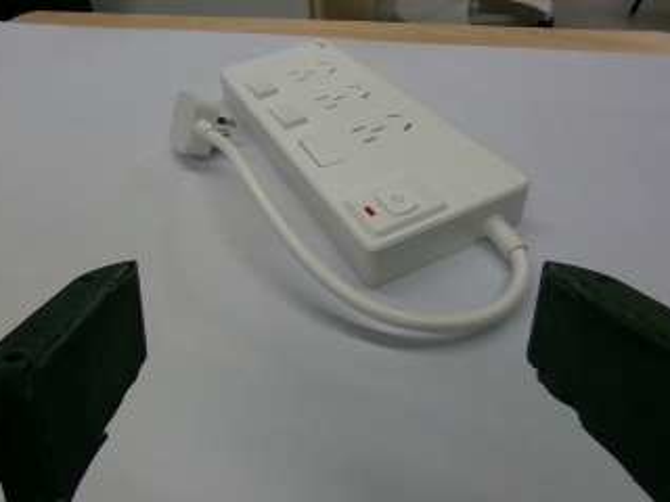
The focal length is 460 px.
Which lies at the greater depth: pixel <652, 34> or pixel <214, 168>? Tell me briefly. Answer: Pixel <652, 34> is further.
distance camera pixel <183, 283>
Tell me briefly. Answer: Somewhere near 214 mm.
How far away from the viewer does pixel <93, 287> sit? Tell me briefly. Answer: The camera is 78 mm from pixel <93, 287>.
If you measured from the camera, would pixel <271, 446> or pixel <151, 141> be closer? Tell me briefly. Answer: Pixel <271, 446> is closer.
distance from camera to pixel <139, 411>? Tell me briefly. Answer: That's 169 mm.
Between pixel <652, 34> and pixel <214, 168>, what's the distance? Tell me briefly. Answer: About 394 mm apart.
